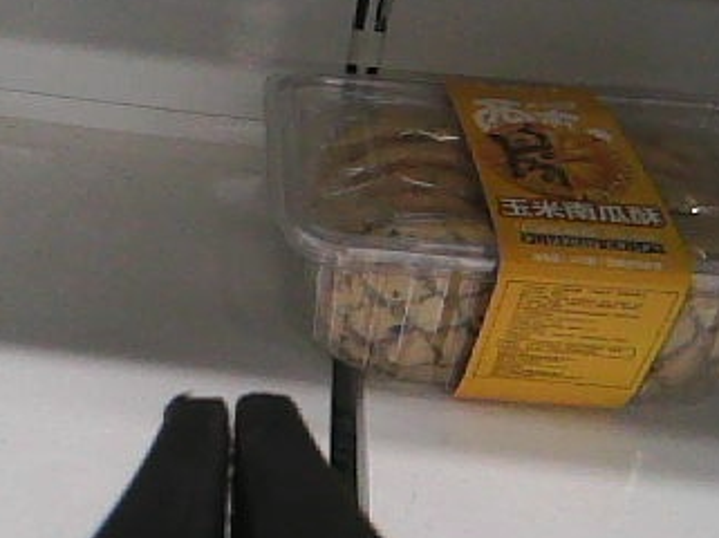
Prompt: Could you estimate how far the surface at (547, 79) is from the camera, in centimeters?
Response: 63cm

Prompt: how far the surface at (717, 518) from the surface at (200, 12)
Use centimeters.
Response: 36cm

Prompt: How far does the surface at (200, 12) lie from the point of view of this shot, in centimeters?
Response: 60cm

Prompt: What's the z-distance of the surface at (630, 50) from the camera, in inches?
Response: 24in

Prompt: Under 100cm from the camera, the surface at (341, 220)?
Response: yes

